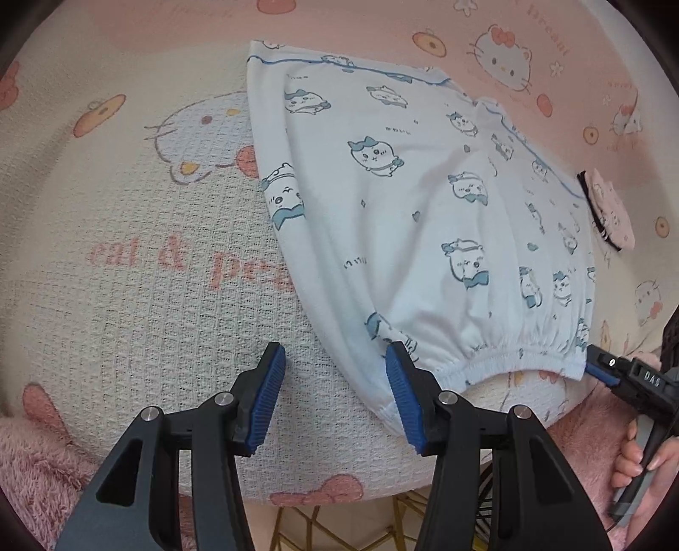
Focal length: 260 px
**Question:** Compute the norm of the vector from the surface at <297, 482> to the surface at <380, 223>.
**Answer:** 6.6 inches

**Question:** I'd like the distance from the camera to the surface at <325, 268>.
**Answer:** 5.7 inches

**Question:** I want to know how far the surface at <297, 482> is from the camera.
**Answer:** 4.5 inches

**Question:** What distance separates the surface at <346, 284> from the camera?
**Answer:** 5.7 inches

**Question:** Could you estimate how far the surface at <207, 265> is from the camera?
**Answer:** 5.4 inches

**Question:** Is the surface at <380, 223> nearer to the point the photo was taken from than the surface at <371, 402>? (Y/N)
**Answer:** N

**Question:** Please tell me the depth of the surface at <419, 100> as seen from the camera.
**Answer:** 9.2 inches

